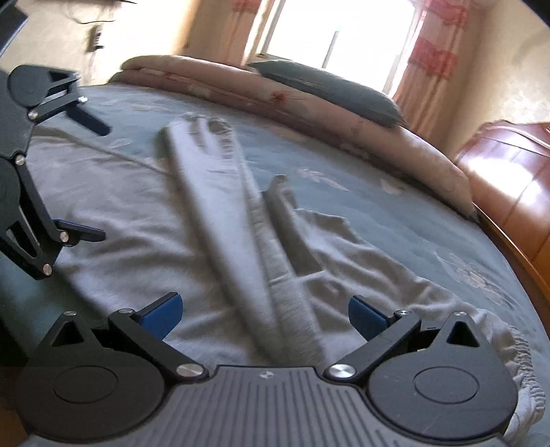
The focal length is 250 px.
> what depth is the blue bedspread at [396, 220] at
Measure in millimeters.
480 mm
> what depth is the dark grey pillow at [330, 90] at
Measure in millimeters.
939 mm
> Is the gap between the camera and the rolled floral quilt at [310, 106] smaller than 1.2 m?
Yep
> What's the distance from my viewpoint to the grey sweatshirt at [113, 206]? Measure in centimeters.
23.3 cm
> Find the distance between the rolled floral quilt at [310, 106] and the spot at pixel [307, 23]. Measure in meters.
2.054 m
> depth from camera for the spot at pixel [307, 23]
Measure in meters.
2.101 m
